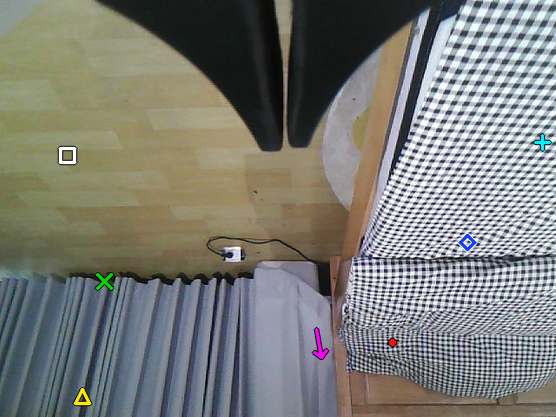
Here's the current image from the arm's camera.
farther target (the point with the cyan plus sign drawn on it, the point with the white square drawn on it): the point with the white square drawn on it
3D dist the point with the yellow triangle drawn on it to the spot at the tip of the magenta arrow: 1.24m
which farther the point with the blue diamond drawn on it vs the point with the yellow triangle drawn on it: the point with the yellow triangle drawn on it
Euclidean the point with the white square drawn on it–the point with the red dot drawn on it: 1.47m
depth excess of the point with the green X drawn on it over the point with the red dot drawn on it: 0.69m
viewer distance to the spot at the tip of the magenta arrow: 2.15m
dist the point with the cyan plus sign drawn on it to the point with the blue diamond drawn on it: 0.39m
